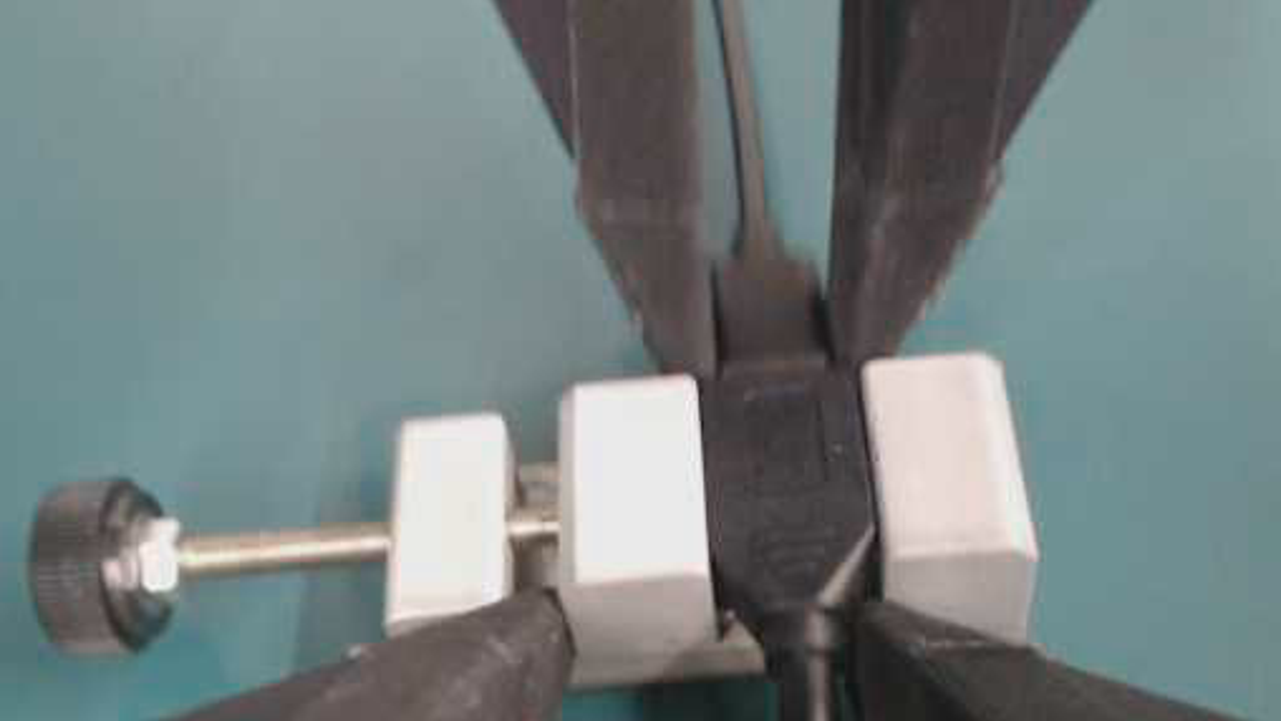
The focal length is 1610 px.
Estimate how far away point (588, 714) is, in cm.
16.9
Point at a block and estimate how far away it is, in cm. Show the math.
Location: (949, 482)
Edges: (877, 508), (1025, 493)
Size in the image = √((1025 − 877)² + (508 − 493)²) = 149 px
True size ≈ 1.4 cm
Depth = focal length × true size ÷ size in the image = 1610 × 1.4 ÷ 149 = 15.1 cm
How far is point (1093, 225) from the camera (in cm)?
19.9
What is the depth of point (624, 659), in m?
0.16
